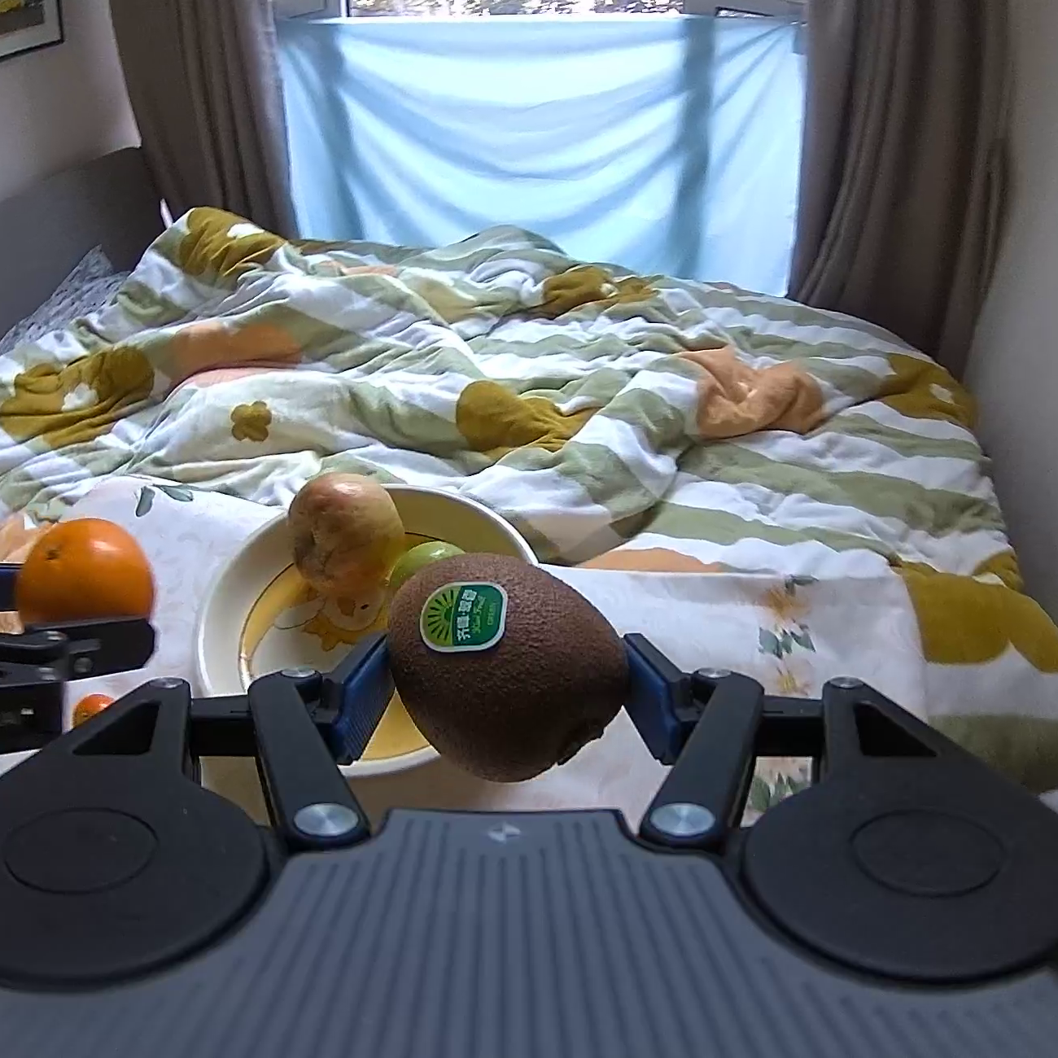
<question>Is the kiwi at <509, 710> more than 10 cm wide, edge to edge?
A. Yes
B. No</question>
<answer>B. No</answer>
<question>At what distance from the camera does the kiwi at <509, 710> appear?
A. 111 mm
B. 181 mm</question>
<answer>A. 111 mm</answer>
